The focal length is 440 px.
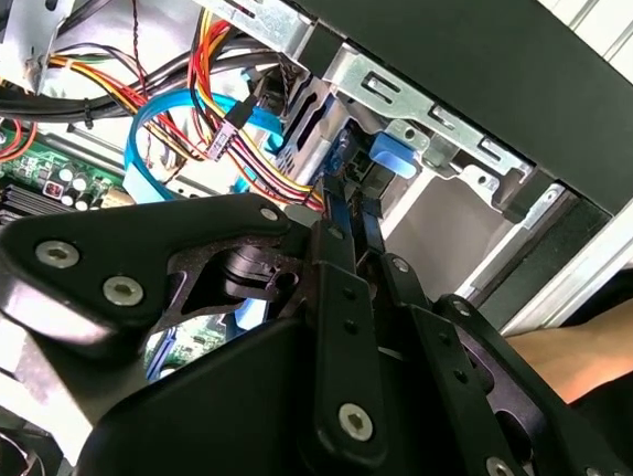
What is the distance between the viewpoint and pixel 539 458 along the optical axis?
88 mm

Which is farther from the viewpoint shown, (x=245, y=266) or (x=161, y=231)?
(x=245, y=266)

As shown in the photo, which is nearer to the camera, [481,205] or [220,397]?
[220,397]

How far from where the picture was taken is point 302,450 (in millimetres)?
63

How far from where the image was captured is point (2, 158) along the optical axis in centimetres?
25.4

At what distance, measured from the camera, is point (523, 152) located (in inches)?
5.82

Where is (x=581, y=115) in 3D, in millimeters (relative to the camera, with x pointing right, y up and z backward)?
(87, 40, -143)

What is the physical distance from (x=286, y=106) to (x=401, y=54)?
0.121 m

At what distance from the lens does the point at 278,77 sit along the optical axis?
257mm

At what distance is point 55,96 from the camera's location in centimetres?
27.2

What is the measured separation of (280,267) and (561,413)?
0.234ft

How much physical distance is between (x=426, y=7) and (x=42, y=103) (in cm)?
19.3

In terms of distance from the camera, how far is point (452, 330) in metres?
0.101

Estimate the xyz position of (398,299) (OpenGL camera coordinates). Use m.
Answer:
(0.021, -0.015, -0.110)

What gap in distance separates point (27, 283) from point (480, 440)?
7.5 cm

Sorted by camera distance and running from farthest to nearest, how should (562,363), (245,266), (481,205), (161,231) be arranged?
(562,363), (481,205), (245,266), (161,231)

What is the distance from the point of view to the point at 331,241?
0.114 metres

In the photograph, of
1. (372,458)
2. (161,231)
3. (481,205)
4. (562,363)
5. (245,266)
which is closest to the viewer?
(372,458)

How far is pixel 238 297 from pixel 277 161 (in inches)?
4.77

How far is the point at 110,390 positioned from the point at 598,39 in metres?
0.374

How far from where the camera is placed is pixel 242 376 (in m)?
0.072

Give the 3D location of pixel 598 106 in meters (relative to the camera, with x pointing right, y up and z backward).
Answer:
(0.092, 0.043, -0.142)
